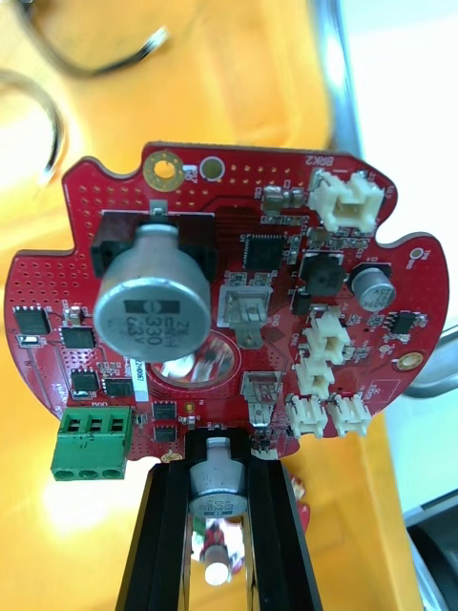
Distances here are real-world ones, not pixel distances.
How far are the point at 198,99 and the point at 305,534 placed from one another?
312 mm

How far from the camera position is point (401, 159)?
0.22m

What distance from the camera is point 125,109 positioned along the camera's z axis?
186 millimetres

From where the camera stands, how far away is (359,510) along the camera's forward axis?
24.1 centimetres

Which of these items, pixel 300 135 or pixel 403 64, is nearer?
pixel 300 135

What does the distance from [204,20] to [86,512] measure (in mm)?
297

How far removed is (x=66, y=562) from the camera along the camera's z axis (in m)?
0.25

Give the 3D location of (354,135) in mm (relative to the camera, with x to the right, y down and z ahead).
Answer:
(76, -91, 210)

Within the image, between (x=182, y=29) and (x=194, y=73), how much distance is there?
20 millimetres

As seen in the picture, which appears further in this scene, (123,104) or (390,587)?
(390,587)

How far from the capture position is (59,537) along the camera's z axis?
248 mm

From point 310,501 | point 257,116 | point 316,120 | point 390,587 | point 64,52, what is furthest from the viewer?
point 310,501

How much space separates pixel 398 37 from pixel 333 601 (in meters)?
0.37

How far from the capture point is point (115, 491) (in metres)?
0.24

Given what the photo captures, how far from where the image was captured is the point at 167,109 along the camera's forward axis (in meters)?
0.19

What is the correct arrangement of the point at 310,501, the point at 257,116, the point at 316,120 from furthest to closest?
1. the point at 310,501
2. the point at 257,116
3. the point at 316,120

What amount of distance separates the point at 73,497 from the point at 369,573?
0.21 m

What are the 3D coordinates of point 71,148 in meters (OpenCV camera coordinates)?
(-0.074, -0.074, 0.186)

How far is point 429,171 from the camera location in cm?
22.4

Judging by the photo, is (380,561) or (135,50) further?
(380,561)

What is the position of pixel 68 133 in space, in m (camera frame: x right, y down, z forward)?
(-0.075, -0.081, 0.184)

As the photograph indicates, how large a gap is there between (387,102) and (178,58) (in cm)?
11.7

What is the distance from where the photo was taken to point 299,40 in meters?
0.13
